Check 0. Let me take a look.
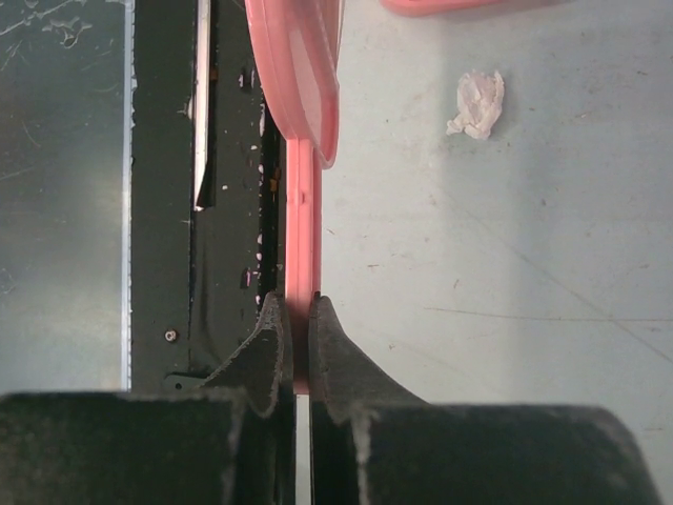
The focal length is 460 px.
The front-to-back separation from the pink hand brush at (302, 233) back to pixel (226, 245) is 21.5 cm.
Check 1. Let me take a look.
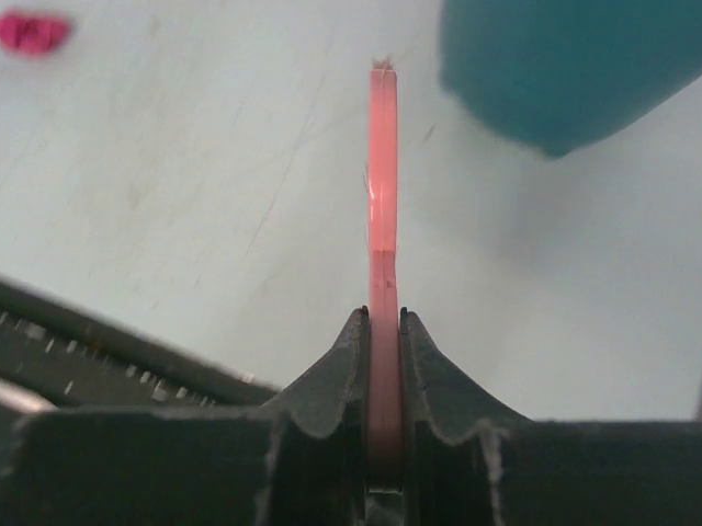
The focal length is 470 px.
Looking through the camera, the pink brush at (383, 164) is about 16.1 cm away.
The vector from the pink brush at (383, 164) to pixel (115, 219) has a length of 35.0 cm.
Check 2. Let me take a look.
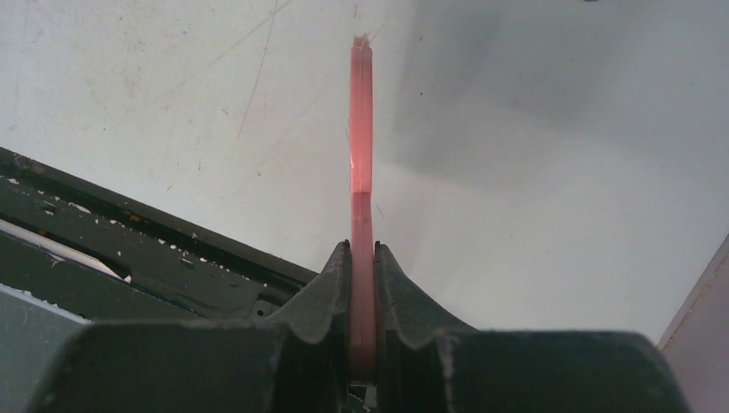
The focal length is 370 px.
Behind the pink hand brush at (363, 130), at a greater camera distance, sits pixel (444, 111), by 15.4 cm.
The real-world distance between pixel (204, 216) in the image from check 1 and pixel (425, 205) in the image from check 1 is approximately 19.9 cm.
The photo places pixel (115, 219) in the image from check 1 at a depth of 43.5 cm.
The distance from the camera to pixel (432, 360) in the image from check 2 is 3.2 cm.
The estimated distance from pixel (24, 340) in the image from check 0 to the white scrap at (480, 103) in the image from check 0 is 44.0 cm.
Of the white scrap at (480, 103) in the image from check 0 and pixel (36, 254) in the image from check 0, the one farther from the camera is pixel (36, 254) in the image from check 0.
